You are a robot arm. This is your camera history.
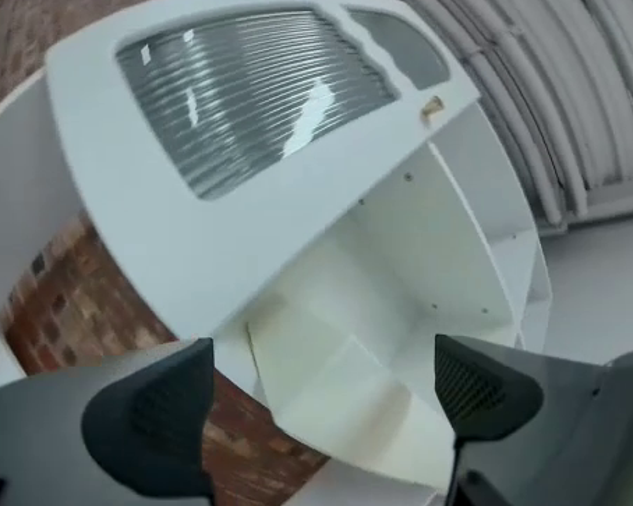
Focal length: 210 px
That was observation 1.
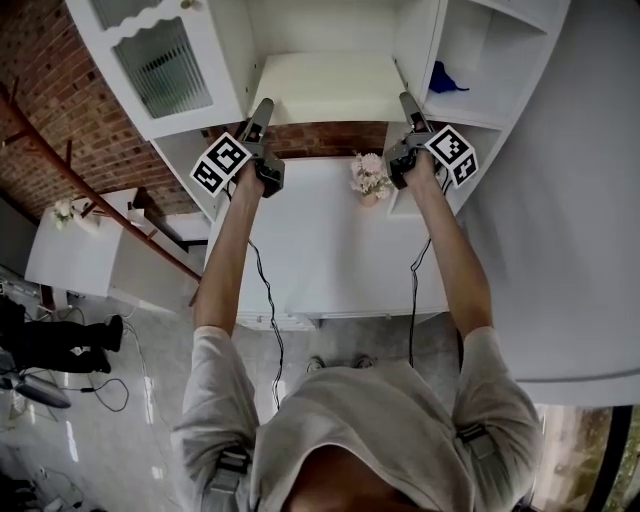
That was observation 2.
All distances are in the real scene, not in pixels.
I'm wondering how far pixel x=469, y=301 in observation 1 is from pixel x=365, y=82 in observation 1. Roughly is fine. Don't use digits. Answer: Seventeen inches.
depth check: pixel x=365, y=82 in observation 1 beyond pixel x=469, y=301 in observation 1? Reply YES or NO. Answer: NO.
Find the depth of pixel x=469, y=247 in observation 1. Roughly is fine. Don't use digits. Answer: Twelve inches.
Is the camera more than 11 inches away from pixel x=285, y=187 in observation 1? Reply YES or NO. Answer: NO.
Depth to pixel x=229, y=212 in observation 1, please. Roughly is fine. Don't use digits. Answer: Five inches.
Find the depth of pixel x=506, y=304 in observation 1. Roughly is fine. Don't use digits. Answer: Twelve inches.
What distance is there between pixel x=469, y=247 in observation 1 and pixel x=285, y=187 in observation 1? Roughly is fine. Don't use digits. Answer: Twelve inches.
